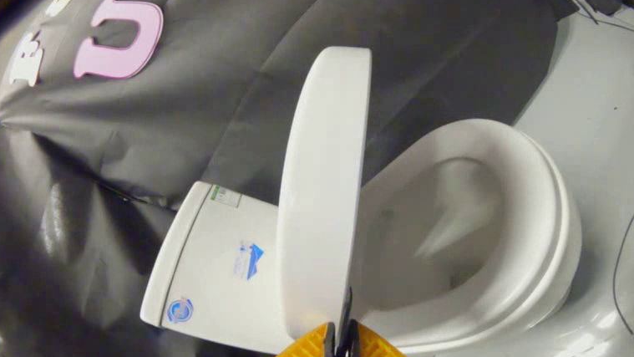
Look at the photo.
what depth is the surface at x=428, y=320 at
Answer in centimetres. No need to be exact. Looks like 21 cm.
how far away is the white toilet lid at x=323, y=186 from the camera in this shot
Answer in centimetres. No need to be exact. It's roughly 11 cm from the lens.
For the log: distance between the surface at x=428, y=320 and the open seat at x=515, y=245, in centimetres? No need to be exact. Looks like 12 cm.
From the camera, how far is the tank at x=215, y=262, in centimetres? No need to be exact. Roughly 45 cm.
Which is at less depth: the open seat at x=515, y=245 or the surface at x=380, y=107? The open seat at x=515, y=245, I think.
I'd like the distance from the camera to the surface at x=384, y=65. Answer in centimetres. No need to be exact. Roughly 61 cm from the viewpoint.
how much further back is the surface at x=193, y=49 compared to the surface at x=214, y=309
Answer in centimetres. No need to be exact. Depth difference is 19 cm.
